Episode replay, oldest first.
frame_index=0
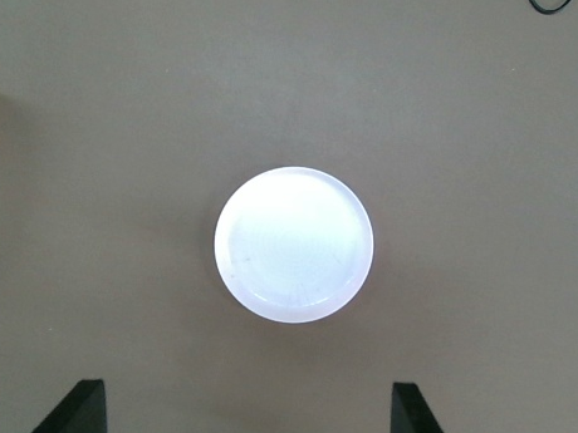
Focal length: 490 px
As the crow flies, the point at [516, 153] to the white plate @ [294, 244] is 282 mm.
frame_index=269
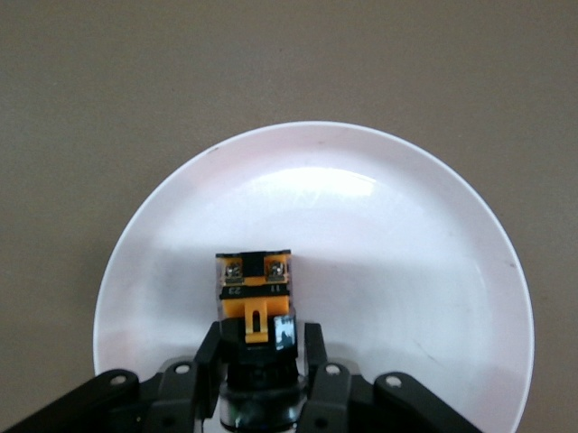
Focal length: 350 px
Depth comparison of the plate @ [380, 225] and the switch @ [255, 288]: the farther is the plate.
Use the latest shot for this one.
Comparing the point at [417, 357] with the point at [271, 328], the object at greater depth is the point at [417, 357].
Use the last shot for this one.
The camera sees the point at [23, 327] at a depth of 162 mm.
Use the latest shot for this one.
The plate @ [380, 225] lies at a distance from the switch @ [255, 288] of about 61 mm.
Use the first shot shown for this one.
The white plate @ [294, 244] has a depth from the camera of 576 mm.
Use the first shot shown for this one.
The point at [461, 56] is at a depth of 558 mm.
